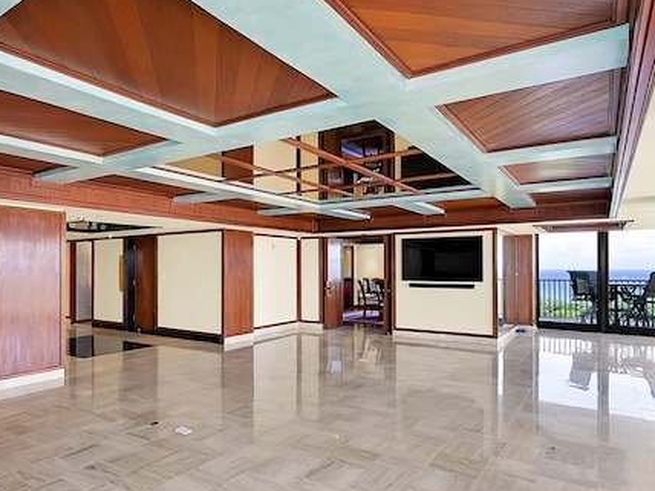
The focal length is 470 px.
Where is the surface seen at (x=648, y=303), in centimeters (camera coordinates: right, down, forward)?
(675, 127, 1077)

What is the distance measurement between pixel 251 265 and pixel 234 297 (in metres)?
0.81

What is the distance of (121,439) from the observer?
12.5 ft

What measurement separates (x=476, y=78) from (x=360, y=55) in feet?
2.35

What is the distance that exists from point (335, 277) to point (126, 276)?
4862 millimetres

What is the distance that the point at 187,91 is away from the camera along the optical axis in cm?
289

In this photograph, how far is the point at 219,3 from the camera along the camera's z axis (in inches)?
71.5

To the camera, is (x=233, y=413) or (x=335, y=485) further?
(x=233, y=413)

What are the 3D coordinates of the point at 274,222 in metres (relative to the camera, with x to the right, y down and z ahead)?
(-1.04, -0.43, 8.97)

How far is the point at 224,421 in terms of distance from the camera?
4.38 m

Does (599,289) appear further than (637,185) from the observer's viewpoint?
Yes

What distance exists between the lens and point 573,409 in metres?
5.15

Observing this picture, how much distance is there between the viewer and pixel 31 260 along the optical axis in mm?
5528

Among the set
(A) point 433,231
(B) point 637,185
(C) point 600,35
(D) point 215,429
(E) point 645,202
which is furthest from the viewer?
(A) point 433,231

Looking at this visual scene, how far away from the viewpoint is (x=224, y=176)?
17.8 feet

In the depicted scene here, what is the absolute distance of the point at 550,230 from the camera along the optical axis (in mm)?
10176

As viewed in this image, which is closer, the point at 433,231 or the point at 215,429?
the point at 215,429

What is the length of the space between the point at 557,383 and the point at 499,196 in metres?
2.53

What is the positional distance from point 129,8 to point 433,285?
28.3 feet

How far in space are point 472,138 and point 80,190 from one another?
4414mm

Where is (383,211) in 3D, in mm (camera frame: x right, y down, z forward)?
(1019, -621, 9113)

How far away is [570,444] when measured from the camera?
411cm

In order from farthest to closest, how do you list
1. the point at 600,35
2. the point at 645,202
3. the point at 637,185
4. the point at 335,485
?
the point at 645,202
the point at 637,185
the point at 335,485
the point at 600,35
